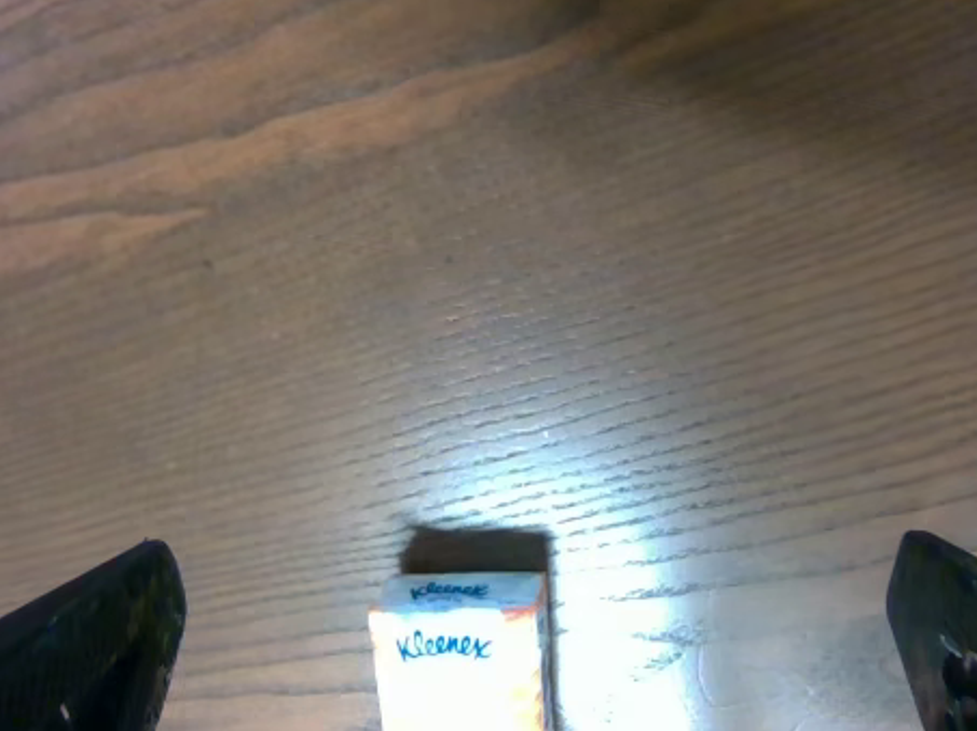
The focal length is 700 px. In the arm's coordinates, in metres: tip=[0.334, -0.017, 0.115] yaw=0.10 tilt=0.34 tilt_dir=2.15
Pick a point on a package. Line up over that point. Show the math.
Package: pixel (456, 624)
Going straight down, the gripper lands at: (590, 405)
Offset right in the image: about -0.038 m
Offset up in the image: about -0.064 m
Image right, in the arm's axes = (cos(yaw), sin(yaw)) = (cos(0.10), sin(0.10)) = (0.995, 0.100)
Image up, in the arm's axes = (-sin(yaw), cos(yaw)) = (-0.100, 0.995)
Move = offset right * image right + offset up * image up = -0.038 * (0.995, 0.100) + (-0.064) * (-0.100, 0.995) = (-0.031, -0.067) m
Goal = tip + move = (0.334, -0.017) + (-0.031, -0.067) = (0.303, -0.084) m
Length of the move = sqrt((-0.031)^2 + (-0.067)^2) = 0.074 m
Lined up before the move (within 0.02 m)? 0.074 >= 0.02, so no
